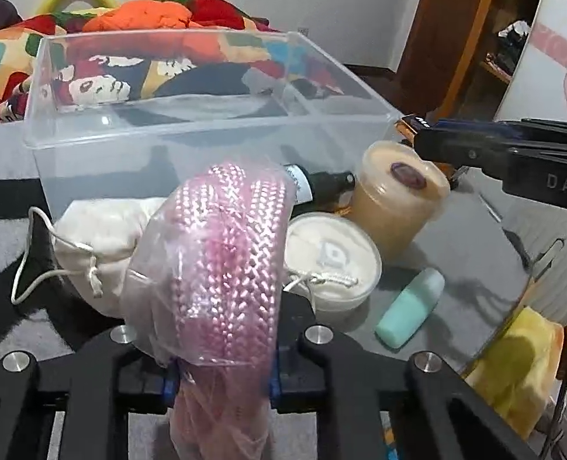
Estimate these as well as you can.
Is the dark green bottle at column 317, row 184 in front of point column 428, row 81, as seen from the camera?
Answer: yep
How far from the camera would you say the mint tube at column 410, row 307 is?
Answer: It's about 8.5 in away.
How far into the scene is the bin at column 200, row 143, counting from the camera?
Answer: I'd say 7.6 in.
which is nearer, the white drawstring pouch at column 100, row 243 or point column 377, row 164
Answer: Should be the white drawstring pouch at column 100, row 243.
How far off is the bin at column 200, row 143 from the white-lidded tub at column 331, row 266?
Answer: They're about 4.0 in apart.
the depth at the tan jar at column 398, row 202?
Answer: The depth is 8.2 in.
